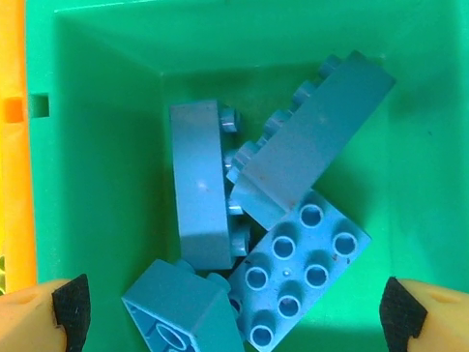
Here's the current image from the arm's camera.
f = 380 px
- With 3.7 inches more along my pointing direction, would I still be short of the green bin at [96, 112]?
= No
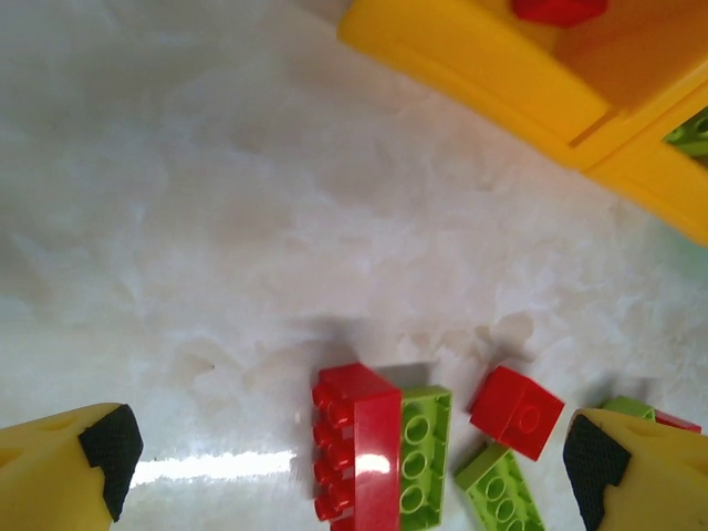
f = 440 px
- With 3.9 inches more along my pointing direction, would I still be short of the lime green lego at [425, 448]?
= No
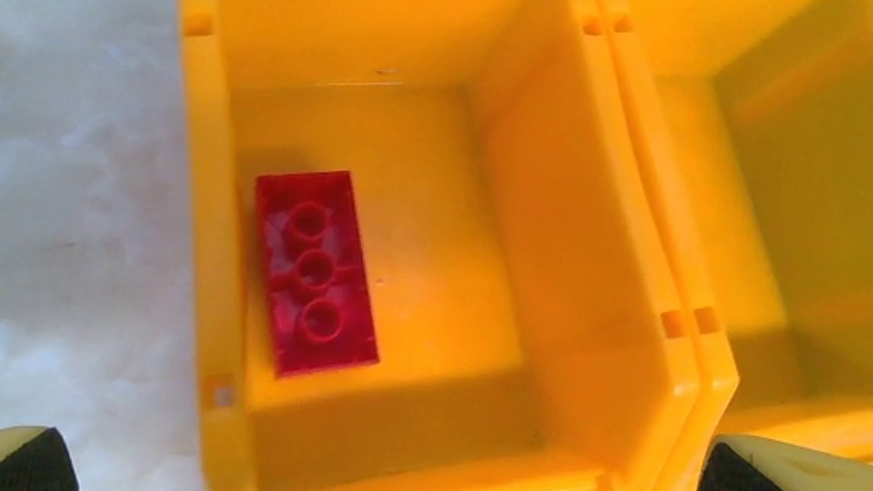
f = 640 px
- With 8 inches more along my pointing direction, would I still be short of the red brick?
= No
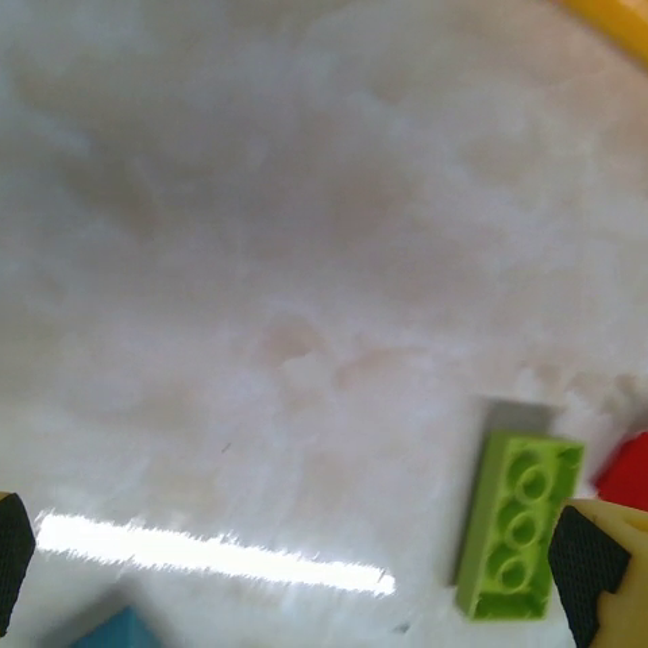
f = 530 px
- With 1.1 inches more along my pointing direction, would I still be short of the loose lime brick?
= Yes
